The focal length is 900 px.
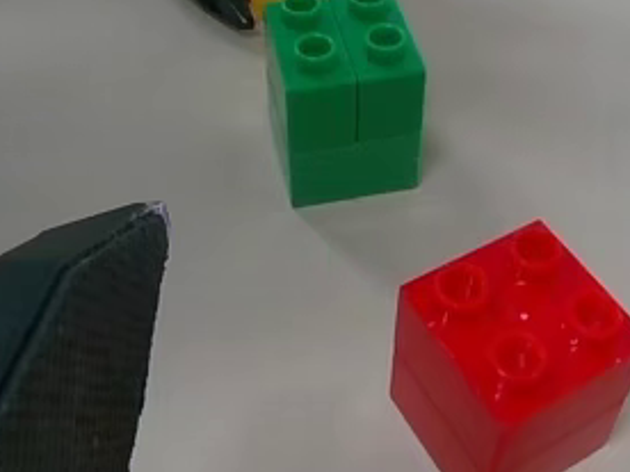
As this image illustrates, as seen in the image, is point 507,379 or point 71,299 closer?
point 71,299

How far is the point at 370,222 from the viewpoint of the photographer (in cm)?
21.1

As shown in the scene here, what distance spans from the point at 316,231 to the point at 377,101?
3.4 cm

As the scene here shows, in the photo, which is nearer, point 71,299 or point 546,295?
point 71,299

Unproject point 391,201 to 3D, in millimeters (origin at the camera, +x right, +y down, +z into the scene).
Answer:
(19, -8, 215)

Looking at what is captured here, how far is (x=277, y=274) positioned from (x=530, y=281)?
0.065 m

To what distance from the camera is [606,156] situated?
22.1cm

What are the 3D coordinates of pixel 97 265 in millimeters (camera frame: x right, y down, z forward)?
(-19, 2, 82)

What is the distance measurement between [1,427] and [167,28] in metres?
0.201

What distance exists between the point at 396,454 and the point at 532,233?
5.0cm

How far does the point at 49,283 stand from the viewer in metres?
0.077

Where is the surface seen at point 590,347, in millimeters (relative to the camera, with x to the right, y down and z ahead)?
(46, 19, 150)

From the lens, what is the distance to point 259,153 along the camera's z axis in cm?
22.5

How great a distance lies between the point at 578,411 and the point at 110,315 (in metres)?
0.096

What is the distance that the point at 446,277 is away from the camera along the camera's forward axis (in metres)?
0.155

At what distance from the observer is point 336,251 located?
20.6 cm

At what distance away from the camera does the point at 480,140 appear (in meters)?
0.226

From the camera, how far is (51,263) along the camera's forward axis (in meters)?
0.080

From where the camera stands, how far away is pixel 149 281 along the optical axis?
0.097 m
